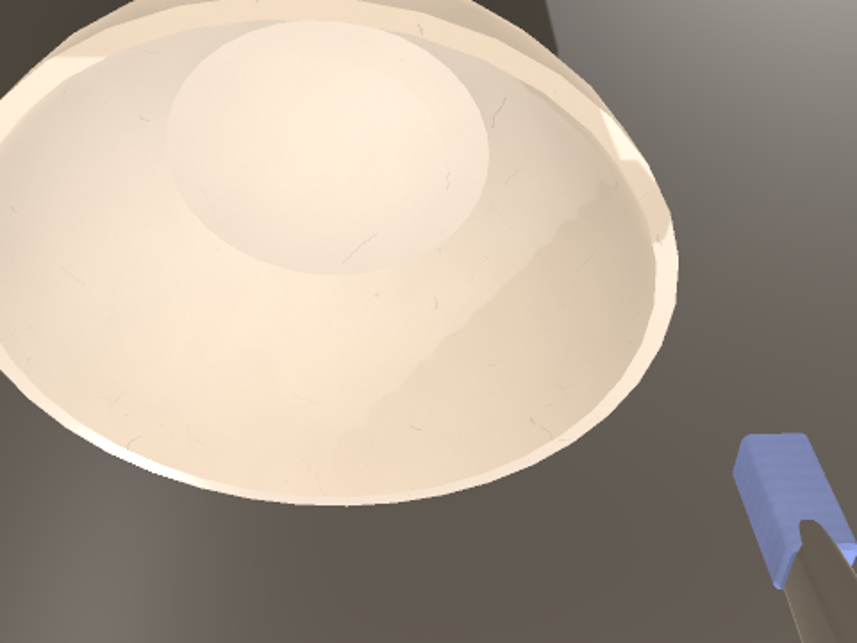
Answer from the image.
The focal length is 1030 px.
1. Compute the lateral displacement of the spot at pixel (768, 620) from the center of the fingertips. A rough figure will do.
13 centimeters to the right.
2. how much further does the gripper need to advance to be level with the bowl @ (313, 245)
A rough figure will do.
7 centimeters.
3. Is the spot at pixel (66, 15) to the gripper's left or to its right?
Left.
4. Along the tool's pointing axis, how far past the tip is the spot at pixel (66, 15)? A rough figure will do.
7 centimeters.
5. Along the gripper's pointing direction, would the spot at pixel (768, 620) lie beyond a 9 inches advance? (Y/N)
N.
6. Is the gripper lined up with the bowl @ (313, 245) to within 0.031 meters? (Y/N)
Y.
